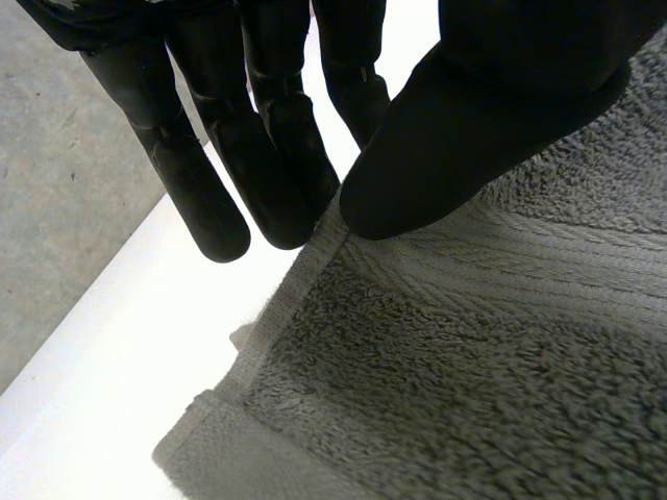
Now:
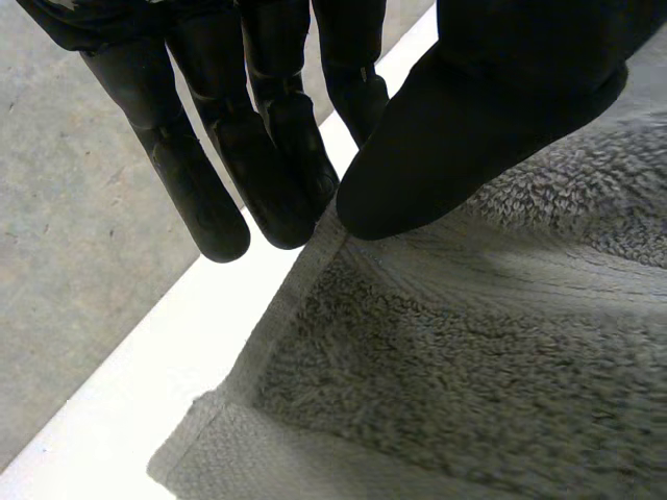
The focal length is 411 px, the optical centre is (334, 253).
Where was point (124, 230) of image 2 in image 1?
[86, 173]
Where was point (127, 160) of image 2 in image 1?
[80, 101]
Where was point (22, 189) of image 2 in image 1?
out of view
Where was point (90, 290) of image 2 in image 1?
[58, 231]
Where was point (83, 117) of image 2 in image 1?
[28, 56]
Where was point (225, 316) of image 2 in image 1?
[189, 248]
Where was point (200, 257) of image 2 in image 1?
[164, 197]
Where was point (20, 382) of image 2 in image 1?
[2, 320]
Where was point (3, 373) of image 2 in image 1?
out of view
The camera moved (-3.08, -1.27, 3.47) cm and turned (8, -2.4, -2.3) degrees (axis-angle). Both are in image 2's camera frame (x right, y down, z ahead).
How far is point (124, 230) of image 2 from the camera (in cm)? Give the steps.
Match in image 1: (86, 173)
Lens distortion: small
With the camera's turn undone = (86, 173) rotated by (-8, 2.4, 2.3) degrees = (115, 223)
Shift in x = 115 − 124 = -9 px, too small to triangulate
Depth ≈ 50.7 cm
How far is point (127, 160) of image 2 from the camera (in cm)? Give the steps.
Match in image 1: (80, 101)
Lens distortion: small
With the camera's turn undone = (80, 101) rotated by (-8, 2.4, 2.3) degrees = (118, 157)
Shift in x = 118 − 127 = -9 px, too small to triangulate
Depth ≈ 50.3 cm
